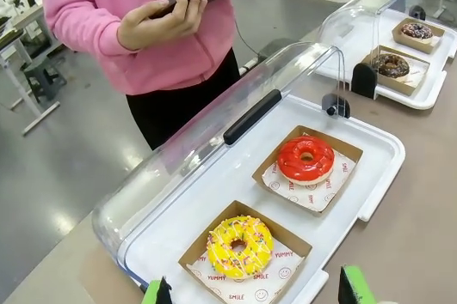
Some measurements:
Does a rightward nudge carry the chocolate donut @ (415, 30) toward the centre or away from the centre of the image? Away from the centre
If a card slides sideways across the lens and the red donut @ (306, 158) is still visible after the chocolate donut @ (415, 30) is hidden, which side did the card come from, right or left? Right
